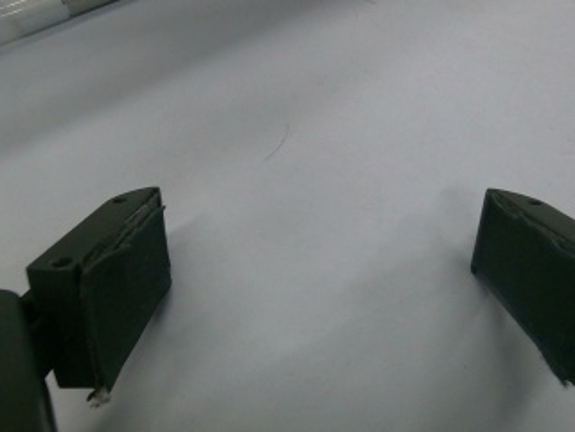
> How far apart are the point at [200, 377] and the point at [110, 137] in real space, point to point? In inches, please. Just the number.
3.0
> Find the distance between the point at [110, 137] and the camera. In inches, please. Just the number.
4.7
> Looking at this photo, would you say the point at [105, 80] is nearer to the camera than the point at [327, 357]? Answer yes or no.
no
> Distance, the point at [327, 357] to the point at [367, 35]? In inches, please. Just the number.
4.4
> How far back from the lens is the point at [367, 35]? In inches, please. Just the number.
5.5
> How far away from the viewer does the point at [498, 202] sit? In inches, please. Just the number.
3.1
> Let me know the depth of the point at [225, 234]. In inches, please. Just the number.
4.2
